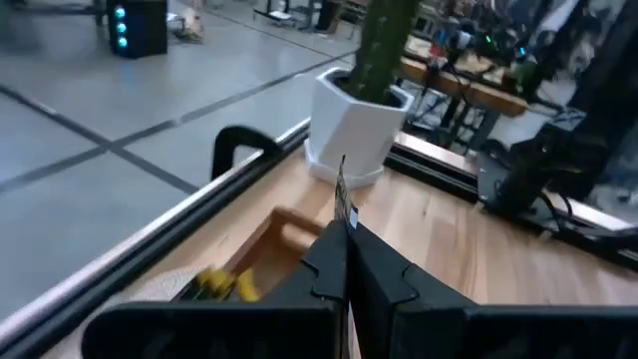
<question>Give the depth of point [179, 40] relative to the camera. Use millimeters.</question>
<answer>3681 millimeters</answer>
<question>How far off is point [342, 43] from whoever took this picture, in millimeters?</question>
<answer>5176 millimeters</answer>
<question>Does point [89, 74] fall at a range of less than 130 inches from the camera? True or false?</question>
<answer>true</answer>
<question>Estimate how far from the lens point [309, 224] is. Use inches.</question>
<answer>11.7 inches</answer>
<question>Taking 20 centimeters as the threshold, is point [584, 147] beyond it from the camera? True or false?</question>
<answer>true</answer>
